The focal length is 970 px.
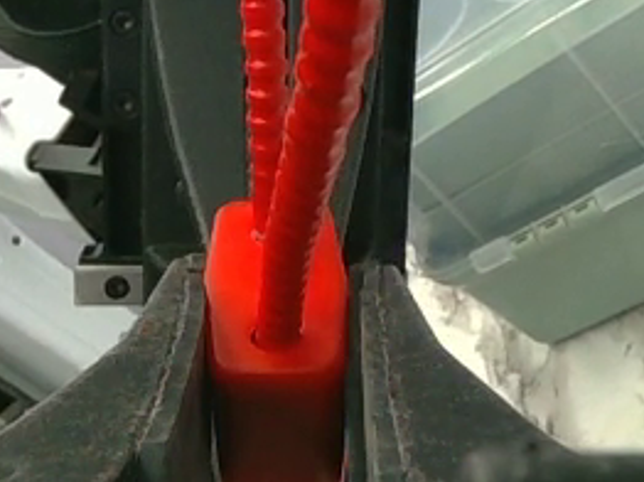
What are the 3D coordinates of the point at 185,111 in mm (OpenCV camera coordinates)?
(-26, -25, 184)

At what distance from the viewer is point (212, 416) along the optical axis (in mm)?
125

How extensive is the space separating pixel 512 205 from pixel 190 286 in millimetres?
436

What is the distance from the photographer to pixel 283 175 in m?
0.10

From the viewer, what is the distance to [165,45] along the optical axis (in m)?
0.19

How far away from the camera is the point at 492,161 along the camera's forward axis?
1.737 feet

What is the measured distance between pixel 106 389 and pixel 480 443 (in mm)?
38

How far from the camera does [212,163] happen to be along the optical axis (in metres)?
0.18

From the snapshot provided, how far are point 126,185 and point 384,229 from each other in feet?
0.20

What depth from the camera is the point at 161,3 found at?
7.51 inches

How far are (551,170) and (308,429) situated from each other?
0.43 m

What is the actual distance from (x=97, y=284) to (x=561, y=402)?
438 mm

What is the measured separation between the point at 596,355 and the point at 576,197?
0.416 feet

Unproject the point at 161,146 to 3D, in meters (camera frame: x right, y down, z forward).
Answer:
(-0.035, -0.021, 0.212)

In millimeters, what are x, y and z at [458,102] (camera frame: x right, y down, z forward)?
(73, -74, 508)

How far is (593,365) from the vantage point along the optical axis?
60.8 cm

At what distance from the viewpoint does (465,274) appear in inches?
22.45

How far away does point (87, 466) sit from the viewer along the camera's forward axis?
7.8 centimetres
